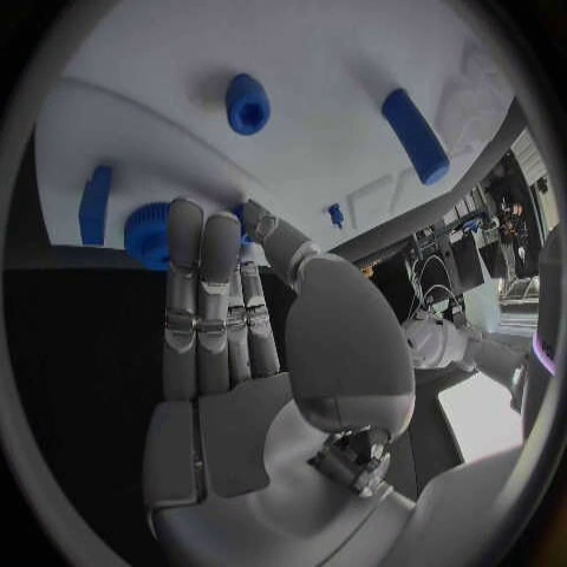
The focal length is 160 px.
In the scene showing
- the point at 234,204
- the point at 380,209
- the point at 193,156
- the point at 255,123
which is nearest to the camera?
the point at 255,123

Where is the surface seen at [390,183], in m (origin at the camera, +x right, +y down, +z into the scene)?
(0.118, -0.086, 0.133)

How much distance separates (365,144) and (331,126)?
35mm

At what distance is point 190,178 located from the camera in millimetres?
77

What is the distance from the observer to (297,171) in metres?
0.099

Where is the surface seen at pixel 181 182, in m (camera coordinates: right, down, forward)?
(-0.057, -0.048, 0.076)

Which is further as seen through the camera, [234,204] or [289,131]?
[234,204]

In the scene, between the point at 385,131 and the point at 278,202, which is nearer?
the point at 385,131

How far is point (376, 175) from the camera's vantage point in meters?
0.122

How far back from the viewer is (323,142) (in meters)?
0.078

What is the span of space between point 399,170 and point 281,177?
0.409ft

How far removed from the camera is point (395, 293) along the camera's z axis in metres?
2.170

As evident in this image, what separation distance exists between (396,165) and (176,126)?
6.69 inches

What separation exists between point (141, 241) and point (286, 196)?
0.371 feet

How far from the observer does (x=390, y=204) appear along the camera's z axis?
0.186 metres

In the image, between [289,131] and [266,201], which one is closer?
[289,131]

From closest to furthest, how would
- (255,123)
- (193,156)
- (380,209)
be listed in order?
1. (255,123)
2. (193,156)
3. (380,209)

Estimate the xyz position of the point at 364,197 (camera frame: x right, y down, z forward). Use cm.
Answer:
(9.0, -7.3, 14.5)

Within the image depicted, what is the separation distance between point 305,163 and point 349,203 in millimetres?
91

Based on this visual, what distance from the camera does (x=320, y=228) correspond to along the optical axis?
20.4 cm

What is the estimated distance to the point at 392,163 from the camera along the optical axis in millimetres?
106

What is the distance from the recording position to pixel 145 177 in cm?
6.1

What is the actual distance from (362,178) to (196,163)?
134mm
